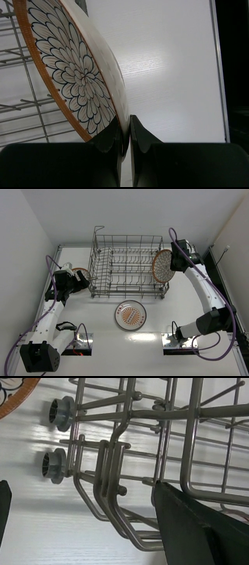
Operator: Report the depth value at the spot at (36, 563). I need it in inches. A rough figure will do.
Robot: Roughly 12 in.
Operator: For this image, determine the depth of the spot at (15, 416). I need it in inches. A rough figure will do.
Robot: Roughly 11 in.
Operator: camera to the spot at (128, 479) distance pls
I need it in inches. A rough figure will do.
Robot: Around 14 in.
